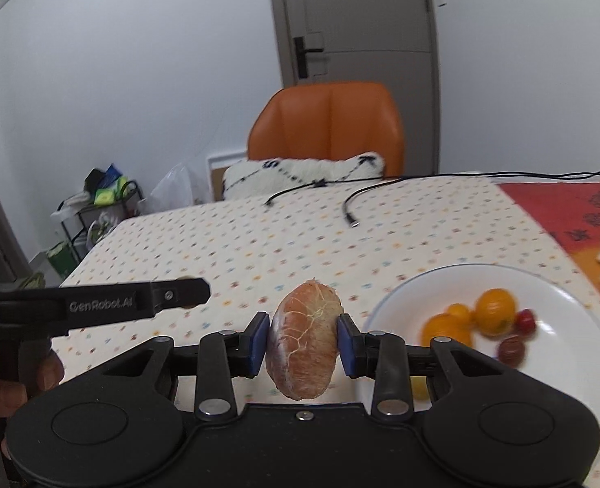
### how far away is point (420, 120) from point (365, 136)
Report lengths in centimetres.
99.6 cm

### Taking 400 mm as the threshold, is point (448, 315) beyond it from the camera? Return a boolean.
false

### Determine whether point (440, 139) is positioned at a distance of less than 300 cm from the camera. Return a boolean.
true

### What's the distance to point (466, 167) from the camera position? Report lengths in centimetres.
135.6 cm

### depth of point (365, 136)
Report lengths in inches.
31.8 in

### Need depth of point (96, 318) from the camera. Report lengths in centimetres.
11.1 cm

